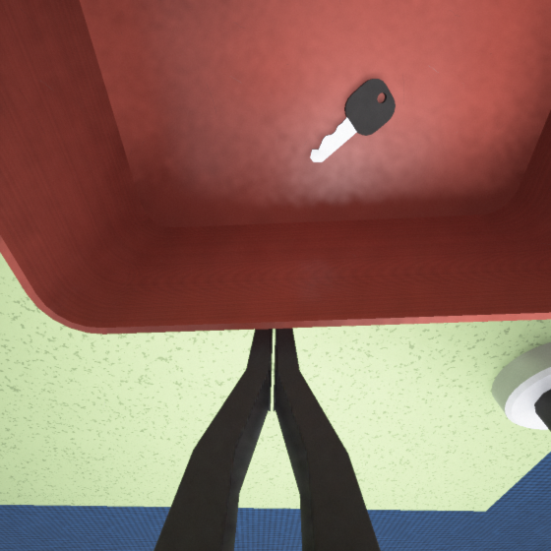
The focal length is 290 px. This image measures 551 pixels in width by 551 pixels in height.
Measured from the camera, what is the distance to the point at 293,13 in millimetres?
114

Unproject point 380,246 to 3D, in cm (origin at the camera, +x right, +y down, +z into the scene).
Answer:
(4.8, -1.3, 13.3)

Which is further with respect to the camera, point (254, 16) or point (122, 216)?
point (122, 216)

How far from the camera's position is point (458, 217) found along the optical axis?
15.7 centimetres

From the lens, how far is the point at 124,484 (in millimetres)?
341

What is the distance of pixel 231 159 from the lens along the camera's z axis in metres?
0.14

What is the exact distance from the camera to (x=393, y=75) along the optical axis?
0.409ft

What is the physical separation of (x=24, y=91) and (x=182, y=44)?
0.208 feet

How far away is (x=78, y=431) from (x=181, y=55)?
32.6 cm

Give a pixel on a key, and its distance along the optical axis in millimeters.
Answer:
[359, 117], 131 millimeters

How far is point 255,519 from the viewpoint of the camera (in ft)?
7.20

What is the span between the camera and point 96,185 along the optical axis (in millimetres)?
118

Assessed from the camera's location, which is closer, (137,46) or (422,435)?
(137,46)

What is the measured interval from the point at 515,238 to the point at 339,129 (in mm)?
95

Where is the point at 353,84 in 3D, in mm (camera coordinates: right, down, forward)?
(34, -83, 126)

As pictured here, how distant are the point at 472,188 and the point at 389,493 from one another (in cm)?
37.6

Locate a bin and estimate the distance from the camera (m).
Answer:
(226, 184), 0.150 m

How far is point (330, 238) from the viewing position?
0.467 feet
